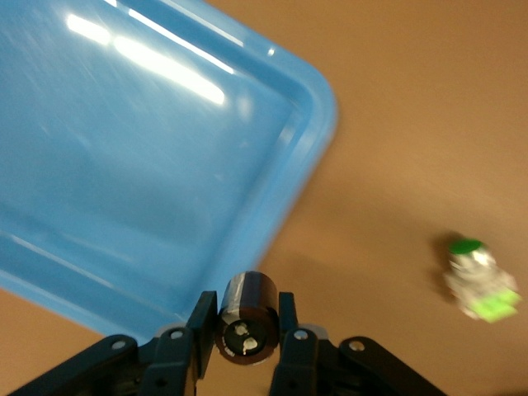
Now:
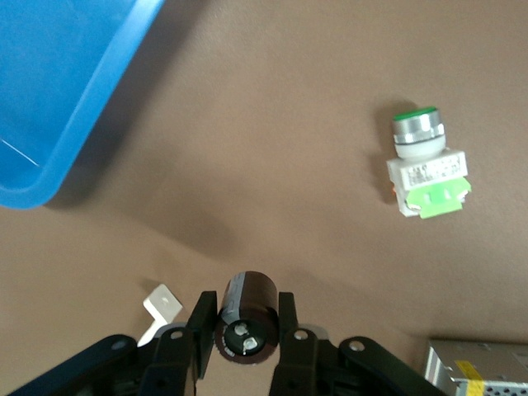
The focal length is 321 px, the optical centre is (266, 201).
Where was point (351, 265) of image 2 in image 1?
[426, 351]
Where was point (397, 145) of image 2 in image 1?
[453, 267]
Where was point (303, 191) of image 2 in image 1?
[384, 304]
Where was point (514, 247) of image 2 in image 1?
out of view
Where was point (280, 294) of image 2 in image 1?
on the gripper
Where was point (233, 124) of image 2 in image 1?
[328, 264]
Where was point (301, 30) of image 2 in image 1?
[374, 195]
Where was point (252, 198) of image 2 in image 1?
[346, 314]
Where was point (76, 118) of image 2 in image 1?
hidden
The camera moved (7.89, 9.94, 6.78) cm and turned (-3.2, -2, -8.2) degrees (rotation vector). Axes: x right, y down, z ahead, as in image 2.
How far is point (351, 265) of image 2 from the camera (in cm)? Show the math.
Same point in image 1: (426, 351)
Lens distortion: small
Without the rotation = (426, 351) rotated by (3.2, 2, 8.2) degrees = (414, 354)
Disparity in y = 354 - 265 = 89 px
Pixels from centre = 354 - 201 = 153 px
Depth = (focal length * move down - pixels from centre * move ahead) / disparity = (321 * 9.94 - 153 * 6.78) / 89 = (3190.74 - 1037.34) / 89 = 2153.4 / 89 = 24.2 cm
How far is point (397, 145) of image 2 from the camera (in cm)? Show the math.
Same point in image 1: (453, 267)
Lens distortion: small
Without the rotation = (453, 267) rotated by (3.2, 2, 8.2) degrees = (456, 277)
Disparity in y = 277 - 145 = 132 px
Pixels from centre = 277 - 201 = 76 px
Depth = (focal length * move down - pixels from centre * move ahead) / disparity = (321 * 9.94 - 76 * 6.78) / 132 = (3190.74 - 515.28) / 132 = 2675.46 / 132 = 20.3 cm
